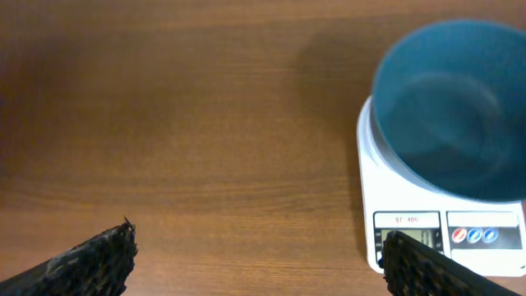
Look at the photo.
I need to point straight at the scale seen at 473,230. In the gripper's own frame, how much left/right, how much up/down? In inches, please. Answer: Right: 8.5 inches, down: 4.8 inches.
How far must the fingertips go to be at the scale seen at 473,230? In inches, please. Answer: About 11.1 inches.
